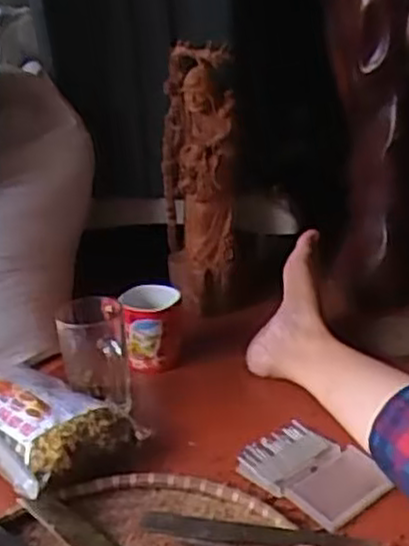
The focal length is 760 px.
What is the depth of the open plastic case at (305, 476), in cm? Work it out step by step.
Endpoints: (258, 439), (366, 509)
Physical size ≈ 13.0 cm
Apparent size = √((366 − 258)² + (509 − 439)²) = 129 px
Distance = focal length × physical size / apparent size = 760 × 13.0 / 129 = 76.6 cm
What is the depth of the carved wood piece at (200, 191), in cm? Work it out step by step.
Endpoints: (200, 45), (198, 313)
Physical size ≈ 37.9 cm
Apparent size = √((200 − 198)² + (313 − 45)²) = 268 px
Distance = focal length × physical size / apparent size = 760 × 37.9 / 268 = 107.5 cm
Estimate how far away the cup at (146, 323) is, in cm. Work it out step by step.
Endpoints: (149, 284), (149, 372)
Physical size ≈ 11.3 cm
Apparent size = 372 − 284 = 88 px
Distance = focal length × physical size / apparent size = 760 × 11.3 / 88 = 97.6 cm
